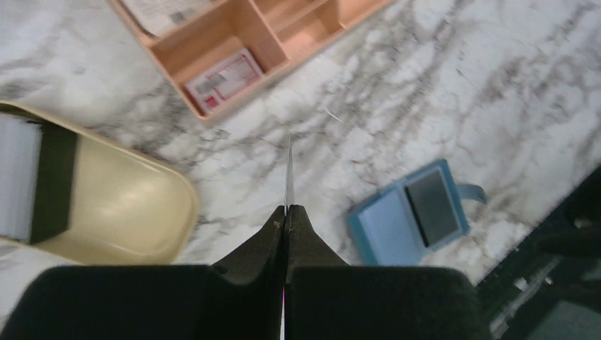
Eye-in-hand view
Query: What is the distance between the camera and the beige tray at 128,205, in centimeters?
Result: 29 centimeters.
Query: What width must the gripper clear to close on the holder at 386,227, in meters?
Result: 0.10 meters.
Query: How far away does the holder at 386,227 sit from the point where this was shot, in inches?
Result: 14 inches.
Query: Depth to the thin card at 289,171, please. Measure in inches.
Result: 13 inches.
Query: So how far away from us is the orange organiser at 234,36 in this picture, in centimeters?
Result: 30 centimeters.
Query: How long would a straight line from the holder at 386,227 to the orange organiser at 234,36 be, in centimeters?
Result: 26 centimeters.
